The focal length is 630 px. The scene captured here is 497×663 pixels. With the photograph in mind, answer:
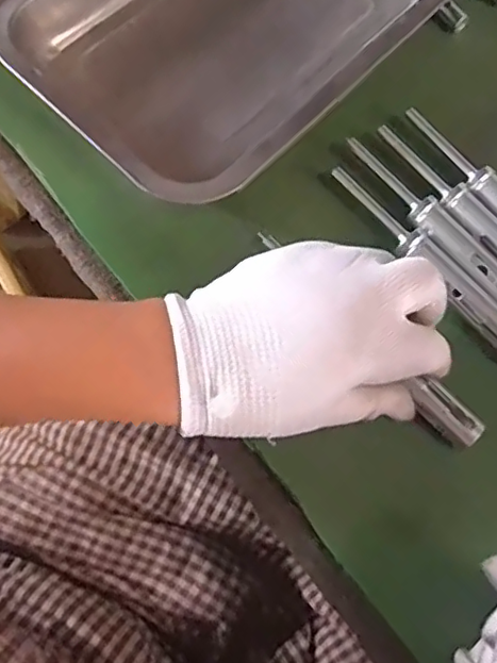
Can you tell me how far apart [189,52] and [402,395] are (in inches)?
9.82

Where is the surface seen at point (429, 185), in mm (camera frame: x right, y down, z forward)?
(101, -82, 344)

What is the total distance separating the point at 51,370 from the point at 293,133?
173 mm

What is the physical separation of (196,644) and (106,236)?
0.274 metres

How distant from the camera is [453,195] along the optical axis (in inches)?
13.30

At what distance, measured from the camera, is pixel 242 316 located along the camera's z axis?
0.862ft

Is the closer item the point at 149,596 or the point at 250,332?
the point at 250,332

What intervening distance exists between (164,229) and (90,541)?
0.210 m

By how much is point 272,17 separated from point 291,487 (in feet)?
0.965

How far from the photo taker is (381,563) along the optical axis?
11.79 inches

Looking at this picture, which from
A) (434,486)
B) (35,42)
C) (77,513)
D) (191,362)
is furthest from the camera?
(77,513)

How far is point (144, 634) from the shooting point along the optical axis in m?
0.384

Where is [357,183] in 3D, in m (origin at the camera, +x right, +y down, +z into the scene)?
(0.061, -0.084, 0.347)

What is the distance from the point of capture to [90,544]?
417 millimetres

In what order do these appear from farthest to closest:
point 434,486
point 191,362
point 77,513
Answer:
point 77,513, point 434,486, point 191,362

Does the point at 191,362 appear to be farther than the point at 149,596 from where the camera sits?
No

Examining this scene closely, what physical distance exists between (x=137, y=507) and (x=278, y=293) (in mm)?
227

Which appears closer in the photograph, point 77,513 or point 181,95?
point 181,95

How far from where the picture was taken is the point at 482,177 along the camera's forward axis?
340 mm

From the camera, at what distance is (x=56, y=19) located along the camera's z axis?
0.368 metres

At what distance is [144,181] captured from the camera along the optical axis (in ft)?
1.034

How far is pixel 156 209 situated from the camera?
0.348 m

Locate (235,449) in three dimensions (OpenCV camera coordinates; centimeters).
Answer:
(-0.6, 5.8, 31.8)
